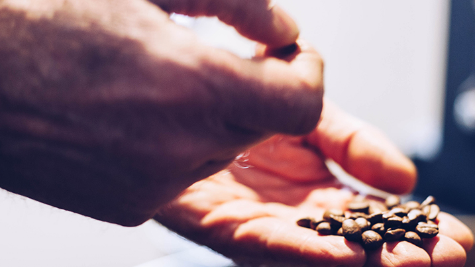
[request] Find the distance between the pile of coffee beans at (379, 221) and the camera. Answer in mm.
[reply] roughly 303 mm
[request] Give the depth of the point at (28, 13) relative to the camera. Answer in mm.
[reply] roughly 231 mm
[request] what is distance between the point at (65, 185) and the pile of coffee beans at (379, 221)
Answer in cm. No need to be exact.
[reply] roughly 13 cm
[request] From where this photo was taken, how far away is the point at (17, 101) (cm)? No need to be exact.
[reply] roughly 23 cm
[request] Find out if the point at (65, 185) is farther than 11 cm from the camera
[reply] yes
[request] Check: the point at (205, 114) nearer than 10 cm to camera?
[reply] no
